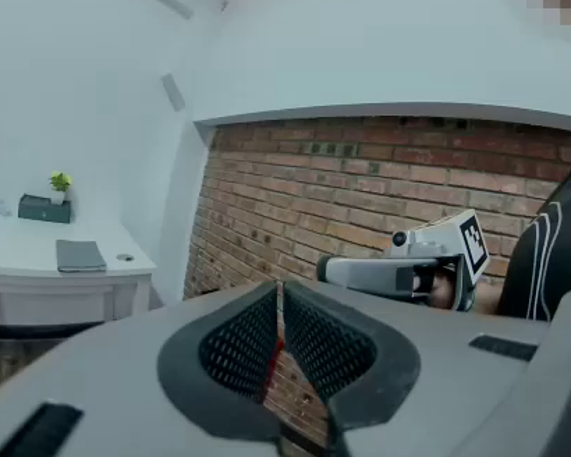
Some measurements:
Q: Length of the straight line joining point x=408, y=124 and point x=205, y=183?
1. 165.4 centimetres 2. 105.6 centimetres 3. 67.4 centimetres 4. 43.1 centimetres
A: 2
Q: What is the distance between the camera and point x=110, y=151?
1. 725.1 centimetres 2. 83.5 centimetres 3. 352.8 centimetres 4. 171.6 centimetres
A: 2
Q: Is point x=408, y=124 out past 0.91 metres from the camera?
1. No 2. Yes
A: 1
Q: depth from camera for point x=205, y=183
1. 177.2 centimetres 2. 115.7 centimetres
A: 2
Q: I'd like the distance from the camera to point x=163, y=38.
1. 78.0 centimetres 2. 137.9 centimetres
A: 1
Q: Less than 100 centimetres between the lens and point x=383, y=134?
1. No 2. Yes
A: 2
